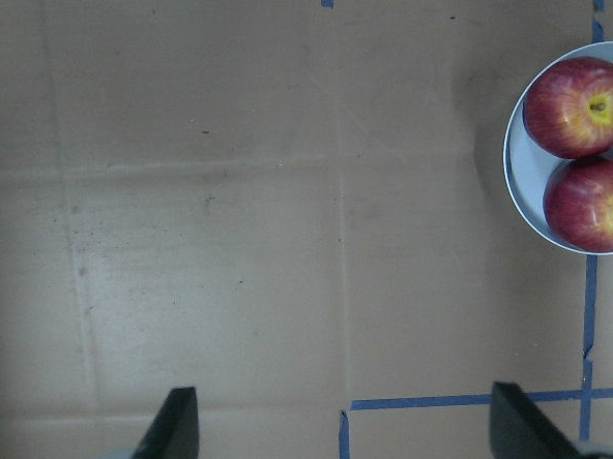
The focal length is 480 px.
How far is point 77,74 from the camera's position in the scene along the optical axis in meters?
0.423

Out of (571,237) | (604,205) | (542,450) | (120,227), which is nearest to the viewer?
(542,450)

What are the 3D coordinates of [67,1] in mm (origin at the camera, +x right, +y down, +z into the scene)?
(-209, -200, 414)

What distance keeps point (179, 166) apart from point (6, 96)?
6.54 inches

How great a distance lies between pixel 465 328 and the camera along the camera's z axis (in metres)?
0.455

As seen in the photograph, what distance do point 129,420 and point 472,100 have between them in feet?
1.454

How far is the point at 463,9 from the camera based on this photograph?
0.411 m

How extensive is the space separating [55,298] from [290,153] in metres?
0.261

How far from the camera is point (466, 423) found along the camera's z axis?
1.539 feet

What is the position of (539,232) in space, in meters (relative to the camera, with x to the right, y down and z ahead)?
(0.205, 0.002, 0.420)

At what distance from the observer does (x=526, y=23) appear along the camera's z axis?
0.412 metres

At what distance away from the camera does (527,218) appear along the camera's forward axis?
419mm

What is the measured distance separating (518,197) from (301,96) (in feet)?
0.703

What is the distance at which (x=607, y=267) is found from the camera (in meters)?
0.444

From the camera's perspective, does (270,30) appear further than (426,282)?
No

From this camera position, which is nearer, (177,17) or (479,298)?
(177,17)

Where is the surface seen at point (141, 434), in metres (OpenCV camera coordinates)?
(-0.162, 0.202, 0.475)

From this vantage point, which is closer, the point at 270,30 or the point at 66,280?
the point at 270,30

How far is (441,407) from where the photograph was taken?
46.7 centimetres

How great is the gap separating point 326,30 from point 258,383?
33.3cm

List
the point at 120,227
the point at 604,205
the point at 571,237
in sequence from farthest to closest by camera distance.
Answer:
the point at 120,227, the point at 571,237, the point at 604,205

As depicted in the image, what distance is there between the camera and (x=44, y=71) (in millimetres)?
423

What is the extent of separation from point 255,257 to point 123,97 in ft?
0.611
